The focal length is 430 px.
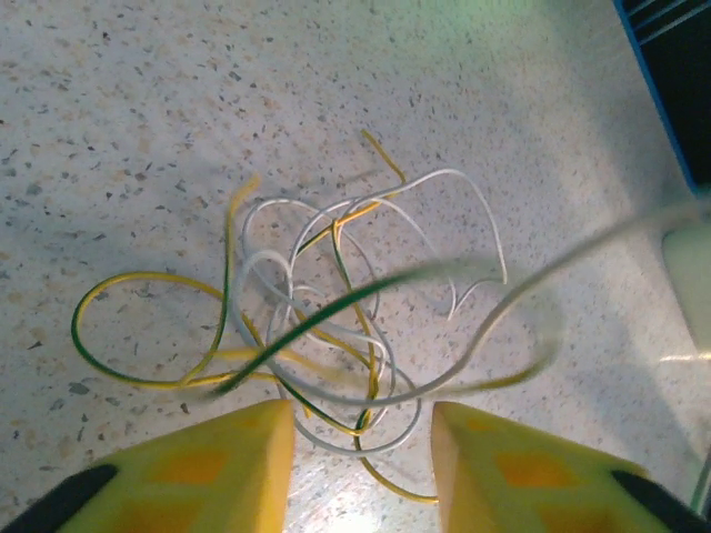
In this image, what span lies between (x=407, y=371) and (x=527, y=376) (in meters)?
0.082

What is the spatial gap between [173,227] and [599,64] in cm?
42.4

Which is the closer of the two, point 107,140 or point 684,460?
point 107,140

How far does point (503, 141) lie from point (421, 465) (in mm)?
198

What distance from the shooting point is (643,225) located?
0.371 m

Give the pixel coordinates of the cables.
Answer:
(333,322)

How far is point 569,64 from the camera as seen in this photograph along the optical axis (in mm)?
359

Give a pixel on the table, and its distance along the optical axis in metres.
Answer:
[134, 89], 0.145 metres

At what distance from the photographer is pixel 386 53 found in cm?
22.6

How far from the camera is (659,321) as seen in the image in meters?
0.345

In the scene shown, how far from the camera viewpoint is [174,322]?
0.446ft

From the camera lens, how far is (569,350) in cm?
26.0

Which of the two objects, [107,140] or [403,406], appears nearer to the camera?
[107,140]

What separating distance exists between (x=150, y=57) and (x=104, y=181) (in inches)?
2.00

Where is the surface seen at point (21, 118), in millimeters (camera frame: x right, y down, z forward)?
(-97, -43, 124)

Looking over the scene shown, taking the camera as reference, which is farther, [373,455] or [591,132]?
[591,132]

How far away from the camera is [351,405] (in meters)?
0.165

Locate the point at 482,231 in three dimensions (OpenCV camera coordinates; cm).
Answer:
(7.0, -1.9, 23.8)

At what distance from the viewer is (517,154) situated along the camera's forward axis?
0.277 m
